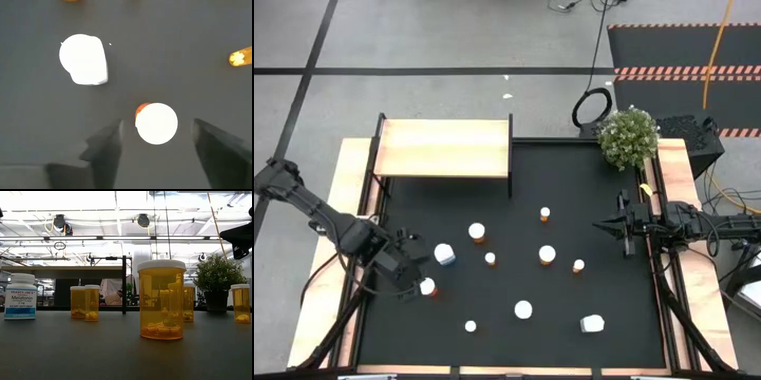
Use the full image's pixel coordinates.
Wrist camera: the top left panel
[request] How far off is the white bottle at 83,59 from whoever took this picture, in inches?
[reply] ~6.2 in.
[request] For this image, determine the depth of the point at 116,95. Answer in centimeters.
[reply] ~24.2 cm.
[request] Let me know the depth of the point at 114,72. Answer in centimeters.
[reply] ~24.2 cm.
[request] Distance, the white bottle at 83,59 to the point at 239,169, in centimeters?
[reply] ~14.0 cm.
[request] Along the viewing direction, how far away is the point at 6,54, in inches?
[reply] ~9.2 in.
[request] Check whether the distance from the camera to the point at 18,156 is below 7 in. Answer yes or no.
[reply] No.
